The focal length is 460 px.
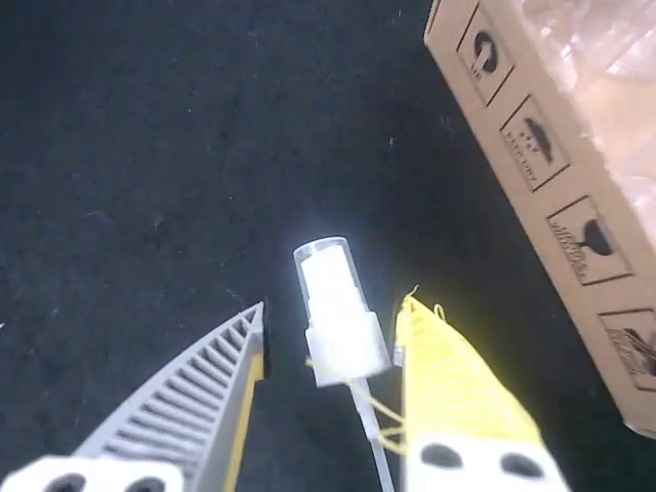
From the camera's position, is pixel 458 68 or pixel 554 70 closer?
pixel 554 70

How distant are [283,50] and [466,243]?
0.085 meters

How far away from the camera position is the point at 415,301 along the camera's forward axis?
0.131 meters

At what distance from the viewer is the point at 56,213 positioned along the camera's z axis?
0.462 ft

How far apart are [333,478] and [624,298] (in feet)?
0.285

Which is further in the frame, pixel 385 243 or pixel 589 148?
pixel 385 243

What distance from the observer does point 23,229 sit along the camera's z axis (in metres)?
0.140

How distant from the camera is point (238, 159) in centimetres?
14.5

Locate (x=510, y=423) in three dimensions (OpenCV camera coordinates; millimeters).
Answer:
(34, 32, 82)

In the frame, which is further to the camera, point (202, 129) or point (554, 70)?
point (202, 129)

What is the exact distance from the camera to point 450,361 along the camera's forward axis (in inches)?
3.98

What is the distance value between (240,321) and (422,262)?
0.187ft

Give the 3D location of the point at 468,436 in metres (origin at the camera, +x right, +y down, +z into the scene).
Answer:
(0.026, 0.034, 0.081)

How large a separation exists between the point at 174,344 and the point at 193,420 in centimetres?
5.1

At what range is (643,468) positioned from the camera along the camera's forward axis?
5.09 inches

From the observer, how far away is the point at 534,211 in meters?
0.129

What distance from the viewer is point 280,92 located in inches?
5.90

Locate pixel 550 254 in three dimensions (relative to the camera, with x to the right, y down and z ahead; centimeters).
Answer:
(6.5, 0.4, 13.0)

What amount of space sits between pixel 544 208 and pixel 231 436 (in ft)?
0.312

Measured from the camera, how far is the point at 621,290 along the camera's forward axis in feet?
0.347

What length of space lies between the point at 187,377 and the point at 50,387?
60mm
